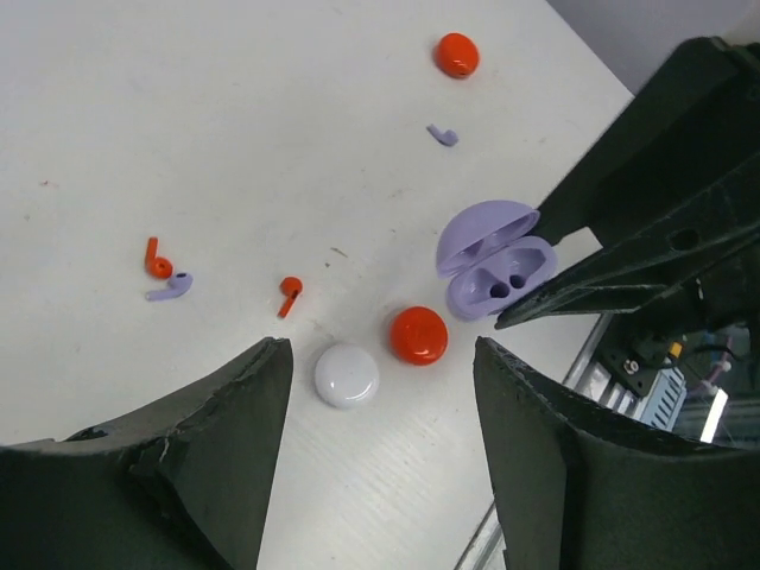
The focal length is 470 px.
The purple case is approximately 0.04 metres in width.
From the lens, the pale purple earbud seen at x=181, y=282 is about 0.33 metres away.
